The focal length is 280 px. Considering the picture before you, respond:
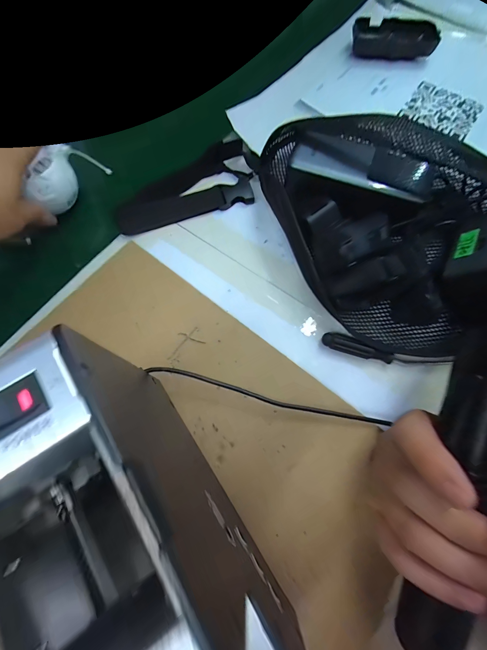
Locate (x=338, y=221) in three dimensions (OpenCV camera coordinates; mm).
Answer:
(88, -96, 262)

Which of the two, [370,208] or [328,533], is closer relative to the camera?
[328,533]

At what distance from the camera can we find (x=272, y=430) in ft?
0.73

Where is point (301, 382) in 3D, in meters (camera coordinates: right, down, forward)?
(0.049, 0.048, 0.236)

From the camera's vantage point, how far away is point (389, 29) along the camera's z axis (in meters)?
0.39

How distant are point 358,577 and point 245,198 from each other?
33.7cm

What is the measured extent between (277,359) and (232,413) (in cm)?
5.9

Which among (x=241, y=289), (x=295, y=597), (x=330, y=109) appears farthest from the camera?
(x=330, y=109)

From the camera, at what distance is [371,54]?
0.39 m

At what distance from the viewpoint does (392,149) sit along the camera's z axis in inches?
10.12

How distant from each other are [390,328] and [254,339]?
0.12 m

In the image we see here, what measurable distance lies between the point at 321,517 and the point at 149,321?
8.17 inches

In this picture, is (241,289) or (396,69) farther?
(396,69)

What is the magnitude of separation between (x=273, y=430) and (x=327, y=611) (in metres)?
0.12

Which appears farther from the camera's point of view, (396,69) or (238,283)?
(396,69)

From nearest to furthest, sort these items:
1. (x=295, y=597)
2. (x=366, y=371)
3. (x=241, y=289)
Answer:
(x=295, y=597) < (x=366, y=371) < (x=241, y=289)

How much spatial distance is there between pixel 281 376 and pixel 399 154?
8.73 inches

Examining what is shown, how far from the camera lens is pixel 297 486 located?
0.21m

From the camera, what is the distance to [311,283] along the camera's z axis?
0.783 ft

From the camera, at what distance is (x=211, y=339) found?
0.25m

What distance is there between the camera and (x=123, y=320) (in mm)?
251

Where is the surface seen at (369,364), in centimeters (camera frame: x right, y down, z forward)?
(11.0, 3.4, 24.6)

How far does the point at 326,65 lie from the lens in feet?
1.26
